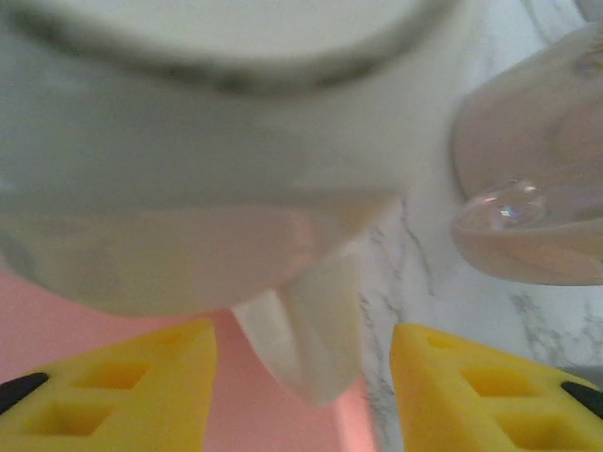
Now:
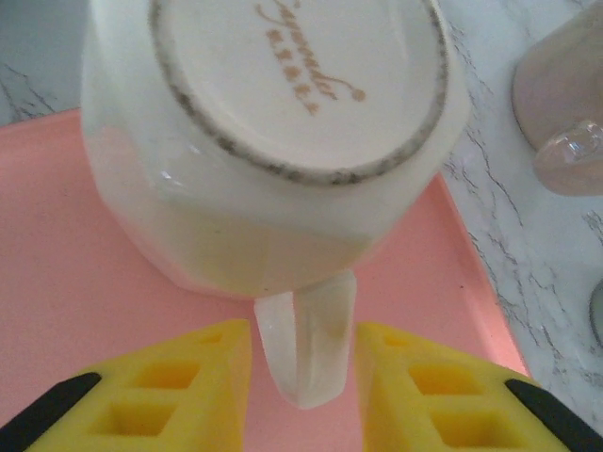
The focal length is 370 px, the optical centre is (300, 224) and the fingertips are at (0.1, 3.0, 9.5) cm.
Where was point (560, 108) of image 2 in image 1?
[501, 159]
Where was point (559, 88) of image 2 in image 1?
[503, 134]
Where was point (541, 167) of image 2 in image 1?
[461, 229]
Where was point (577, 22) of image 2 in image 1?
[537, 57]
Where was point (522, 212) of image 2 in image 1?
[435, 278]
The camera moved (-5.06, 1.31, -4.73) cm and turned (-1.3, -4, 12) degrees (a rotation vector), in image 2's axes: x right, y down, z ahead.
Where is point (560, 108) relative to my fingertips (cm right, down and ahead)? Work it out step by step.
In image 1: (501, 159)
Lens distortion: small
With the camera's turn undone = (501, 159) rotated by (1.3, 4, -12) degrees = (517, 102)
Parallax in x = 517 - 560 = -43 px
Pixels from centre = 517 - 300 = 217 px
Depth = (focal length * move right - pixels from centre * move ahead) / parallax = (370 * (-5.06) - 217 * (-4.73)) / (-43) = (-1872.2 - (-1026.41)) / (-43) = -845.79 / (-43) = 19.7 cm
Right of the camera: about 14.0 cm
Down from the camera: about -6.3 cm
Offset = (right, down, depth) - fingertips = (14.0, -6.3, 19.7) - (0.1, 3.0, 9.5) = (13.9, -9.3, 10.2) cm
Between the fingers? no
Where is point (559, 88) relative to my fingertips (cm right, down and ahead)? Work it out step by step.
In image 1: (503, 134)
Lens distortion: small
With the camera's turn undone = (503, 134) rotated by (1.3, 4, -12) degrees = (514, 76)
Parallax in x = 514 - 559 = -45 px
Pixels from centre = 514 - 300 = 214 px
Depth = (focal length * move right - pixels from centre * move ahead) / parallax = (370 * (-5.06) - 214 * (-4.73)) / (-45) = (-1872.2 - (-1012.22)) / (-45) = -859.98 / (-45) = 19.1 cm
Right of the camera: about 13.6 cm
Down from the camera: about -7.1 cm
Offset = (right, down, depth) - fingertips = (13.6, -7.1, 19.1) - (0.1, 3.0, 9.5) = (13.5, -10.1, 9.6) cm
Between the fingers? no
